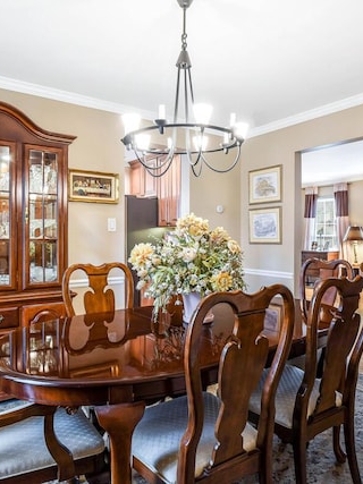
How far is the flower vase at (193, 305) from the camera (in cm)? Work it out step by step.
Opposite edges: (183, 311), (213, 311)
Physical span ≈ 15.5 cm
Span in the image = 213 - 183 = 30 px
Focal length ≈ 370 px
Depth = focal length × physical span / span in the image = 370 × 15.5 / 30 = 191.2 cm
